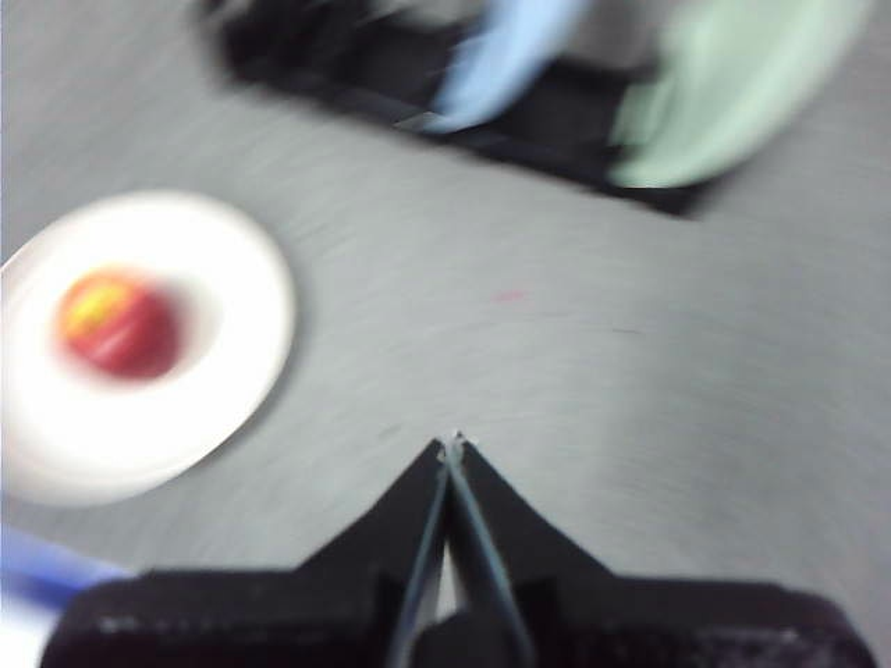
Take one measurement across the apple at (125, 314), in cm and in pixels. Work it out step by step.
True size ~ 5.6 cm
Edges: (99, 368), (144, 279)
Apparent size = sqrt((144 - 99)**2 + (368 - 279)**2) = 100 px
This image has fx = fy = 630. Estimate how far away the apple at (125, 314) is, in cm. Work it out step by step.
Distance = focal length * true size / apparent size = 630 * 5.6 / 100 = 35.3 cm
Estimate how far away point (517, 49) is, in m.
0.378
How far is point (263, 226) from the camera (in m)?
0.470
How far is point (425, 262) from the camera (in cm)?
46.8
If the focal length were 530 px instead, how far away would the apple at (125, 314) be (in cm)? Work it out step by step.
Distance = focal length * true size / apparent size = 530 * 5.6 / 100 = 29.7 cm
